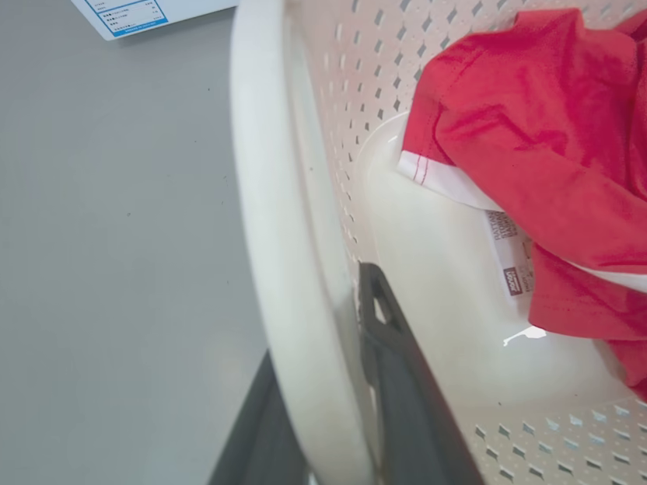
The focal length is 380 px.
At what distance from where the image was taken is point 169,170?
0.42 meters

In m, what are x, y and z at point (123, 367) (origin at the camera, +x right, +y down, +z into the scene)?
(-0.194, 0.121, 0.388)

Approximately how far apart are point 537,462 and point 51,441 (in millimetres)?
430

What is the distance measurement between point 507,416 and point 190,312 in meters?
0.29

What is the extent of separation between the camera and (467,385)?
195mm

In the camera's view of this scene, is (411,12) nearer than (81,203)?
Yes

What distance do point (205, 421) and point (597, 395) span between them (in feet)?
1.00

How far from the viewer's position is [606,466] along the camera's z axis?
0.14m

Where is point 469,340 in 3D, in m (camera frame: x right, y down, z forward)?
(0.076, 0.051, 0.198)

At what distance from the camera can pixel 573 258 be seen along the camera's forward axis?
0.487ft

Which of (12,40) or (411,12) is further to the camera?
(12,40)

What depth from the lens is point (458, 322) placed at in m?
0.20

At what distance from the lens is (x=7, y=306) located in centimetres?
41.2

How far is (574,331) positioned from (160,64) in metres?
0.48

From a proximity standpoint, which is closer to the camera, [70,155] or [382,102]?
[382,102]

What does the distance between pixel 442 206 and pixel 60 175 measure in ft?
1.41

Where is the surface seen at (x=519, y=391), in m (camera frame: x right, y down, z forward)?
(0.097, 0.074, 0.187)

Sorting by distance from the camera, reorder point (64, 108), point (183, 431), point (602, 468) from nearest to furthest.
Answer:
point (602, 468), point (183, 431), point (64, 108)

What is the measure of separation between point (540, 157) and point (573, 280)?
0.06 metres

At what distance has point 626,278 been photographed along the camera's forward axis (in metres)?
0.14

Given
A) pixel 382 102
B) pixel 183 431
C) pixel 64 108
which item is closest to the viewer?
pixel 382 102

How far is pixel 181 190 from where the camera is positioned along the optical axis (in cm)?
41.7

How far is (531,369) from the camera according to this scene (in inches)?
7.42
